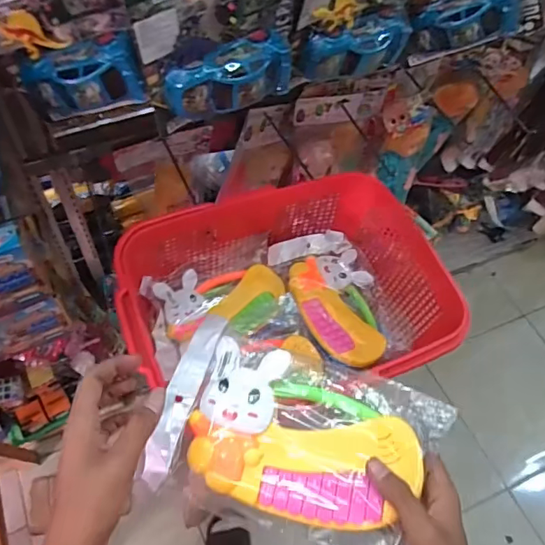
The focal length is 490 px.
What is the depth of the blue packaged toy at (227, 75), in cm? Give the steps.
Edges: (163, 99), (291, 56)
True span: about 16.3 cm
Span in the image = sqrt((291 - 163)^2 + (99 - 56)^2) = 135 px
Depth = focal length * true span / span in the image = 490 * 16.3 / 135 = 59.2 cm
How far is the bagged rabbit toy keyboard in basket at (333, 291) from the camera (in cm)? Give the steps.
Edges: (298, 236), (373, 365)
True span: about 21.9 cm
Span in the image = sqrt((373 - 298)^2 + (365 - 236)^2) = 149 px
Depth = focal length * true span / span in the image = 490 * 21.9 / 149 = 72.0 cm
